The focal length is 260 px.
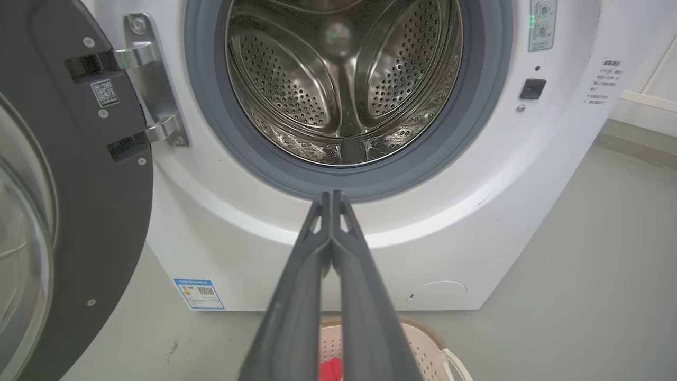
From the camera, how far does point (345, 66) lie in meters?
0.625

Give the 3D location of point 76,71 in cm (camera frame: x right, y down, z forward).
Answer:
(-21.2, -9.2, 20.3)

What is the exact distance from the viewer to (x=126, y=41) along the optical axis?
248mm

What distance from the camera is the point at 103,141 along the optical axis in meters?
0.231

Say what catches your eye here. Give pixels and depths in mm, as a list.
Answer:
- open door (68, 211): 220 mm

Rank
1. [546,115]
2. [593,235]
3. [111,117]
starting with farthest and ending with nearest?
[593,235]
[546,115]
[111,117]

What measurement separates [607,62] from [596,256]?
68.0 centimetres

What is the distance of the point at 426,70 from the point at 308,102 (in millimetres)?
305

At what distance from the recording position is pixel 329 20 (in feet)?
1.866

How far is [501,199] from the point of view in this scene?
0.354 metres

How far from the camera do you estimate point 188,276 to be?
0.457 m

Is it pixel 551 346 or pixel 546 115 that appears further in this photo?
pixel 551 346

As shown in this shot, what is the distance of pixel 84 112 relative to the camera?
212 mm

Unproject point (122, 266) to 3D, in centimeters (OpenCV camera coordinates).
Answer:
(-23.5, 9.2, 27.9)

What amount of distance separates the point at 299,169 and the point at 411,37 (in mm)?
438

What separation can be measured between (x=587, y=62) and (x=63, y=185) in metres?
0.502

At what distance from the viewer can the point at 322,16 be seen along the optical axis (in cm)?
56.3

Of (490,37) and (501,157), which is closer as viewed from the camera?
(490,37)
